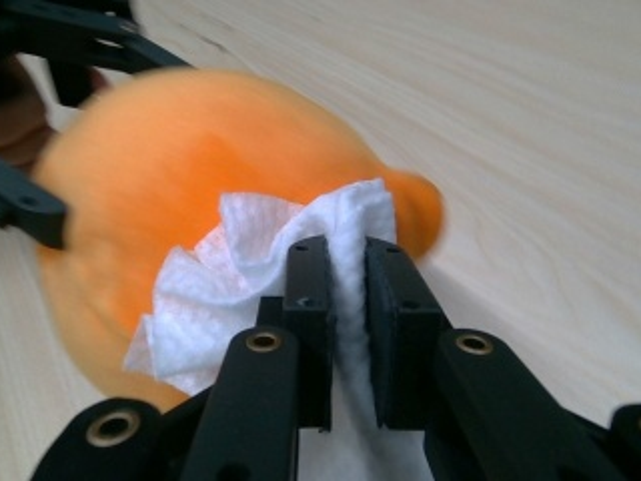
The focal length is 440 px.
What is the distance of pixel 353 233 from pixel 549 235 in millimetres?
148

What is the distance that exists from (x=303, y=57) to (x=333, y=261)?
0.946 ft

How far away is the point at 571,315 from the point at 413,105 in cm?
16.2

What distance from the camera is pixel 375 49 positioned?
1.098 feet

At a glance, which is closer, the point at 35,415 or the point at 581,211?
the point at 35,415

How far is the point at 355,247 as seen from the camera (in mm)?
99

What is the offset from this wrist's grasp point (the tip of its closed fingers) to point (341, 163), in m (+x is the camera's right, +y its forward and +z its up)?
(0.002, 0.010, 0.028)

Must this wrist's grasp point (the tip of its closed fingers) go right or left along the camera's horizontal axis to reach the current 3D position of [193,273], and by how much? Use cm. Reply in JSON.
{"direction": "left", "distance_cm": 3.2}

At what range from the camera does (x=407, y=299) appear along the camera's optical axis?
75mm

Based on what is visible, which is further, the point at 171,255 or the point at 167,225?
the point at 167,225

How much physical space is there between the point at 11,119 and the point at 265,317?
0.172m

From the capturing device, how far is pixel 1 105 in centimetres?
17.7

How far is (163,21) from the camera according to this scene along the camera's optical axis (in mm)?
429

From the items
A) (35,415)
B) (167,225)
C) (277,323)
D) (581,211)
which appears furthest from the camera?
(581,211)

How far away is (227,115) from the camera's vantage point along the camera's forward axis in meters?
0.125

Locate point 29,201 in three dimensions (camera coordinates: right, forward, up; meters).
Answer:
(-0.087, 0.125, 0.012)

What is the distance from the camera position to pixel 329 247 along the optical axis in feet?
0.327

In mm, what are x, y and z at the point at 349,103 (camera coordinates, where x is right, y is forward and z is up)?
(19, 296, 93)

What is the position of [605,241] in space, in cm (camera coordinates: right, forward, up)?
(13.0, 20.3, 0.0)

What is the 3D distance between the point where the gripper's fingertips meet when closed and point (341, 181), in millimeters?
23

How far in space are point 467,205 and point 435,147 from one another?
1.91 inches

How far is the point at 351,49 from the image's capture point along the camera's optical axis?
0.340 meters

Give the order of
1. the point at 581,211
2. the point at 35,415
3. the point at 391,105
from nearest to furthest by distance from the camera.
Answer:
1. the point at 35,415
2. the point at 581,211
3. the point at 391,105

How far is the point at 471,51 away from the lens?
314mm

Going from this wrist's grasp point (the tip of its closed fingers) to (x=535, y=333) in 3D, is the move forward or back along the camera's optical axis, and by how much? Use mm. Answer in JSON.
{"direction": "forward", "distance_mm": 69}

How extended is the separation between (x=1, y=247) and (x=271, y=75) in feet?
0.724
